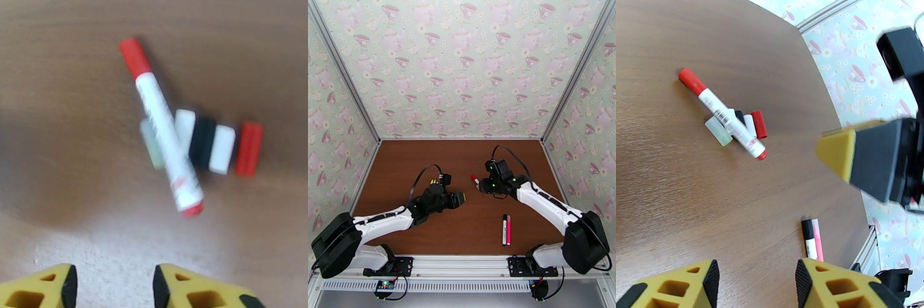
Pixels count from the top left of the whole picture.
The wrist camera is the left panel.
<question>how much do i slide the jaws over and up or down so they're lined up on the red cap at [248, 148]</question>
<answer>right: 0.090 m, up: 0.000 m</answer>
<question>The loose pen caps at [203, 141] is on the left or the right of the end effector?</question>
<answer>right</answer>
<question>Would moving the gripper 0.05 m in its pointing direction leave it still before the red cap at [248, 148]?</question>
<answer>yes</answer>
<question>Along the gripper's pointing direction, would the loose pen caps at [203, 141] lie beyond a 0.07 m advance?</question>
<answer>yes</answer>
